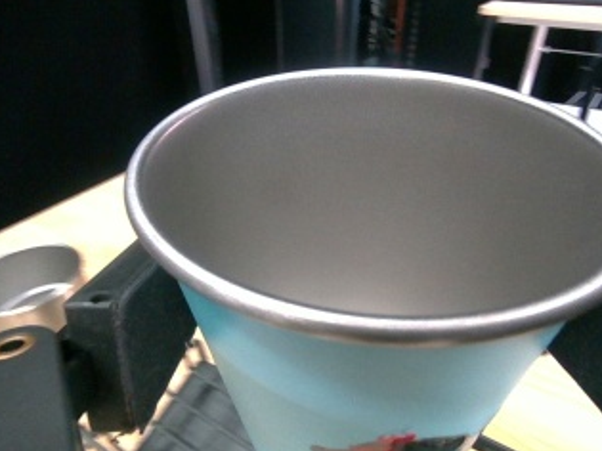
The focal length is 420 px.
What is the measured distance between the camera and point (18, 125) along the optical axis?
1.109 m

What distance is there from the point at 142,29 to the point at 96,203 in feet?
3.210

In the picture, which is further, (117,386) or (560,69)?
(560,69)

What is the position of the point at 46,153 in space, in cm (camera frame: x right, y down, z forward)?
(-71.2, -20.2, 119.0)

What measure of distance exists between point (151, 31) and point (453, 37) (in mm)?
1065

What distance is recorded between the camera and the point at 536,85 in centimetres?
169.9

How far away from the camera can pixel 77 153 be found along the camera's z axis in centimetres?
126.2

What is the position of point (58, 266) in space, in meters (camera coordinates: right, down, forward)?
(-0.192, 0.032, 0.336)

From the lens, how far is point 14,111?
3.589 ft

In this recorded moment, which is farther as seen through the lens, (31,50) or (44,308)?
(31,50)

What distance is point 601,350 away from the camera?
0.235 feet

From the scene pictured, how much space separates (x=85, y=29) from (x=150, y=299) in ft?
4.452

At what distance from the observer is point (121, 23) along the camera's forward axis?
1245mm

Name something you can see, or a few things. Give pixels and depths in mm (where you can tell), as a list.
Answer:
- steel cup (20, 279): 330 mm
- blue cup (387, 283)
- wire rack (192, 421)

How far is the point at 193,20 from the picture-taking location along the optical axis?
1.336 metres

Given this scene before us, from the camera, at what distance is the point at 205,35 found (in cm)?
136.6

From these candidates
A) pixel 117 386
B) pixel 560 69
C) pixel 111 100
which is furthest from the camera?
pixel 560 69

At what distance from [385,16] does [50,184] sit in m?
1.736
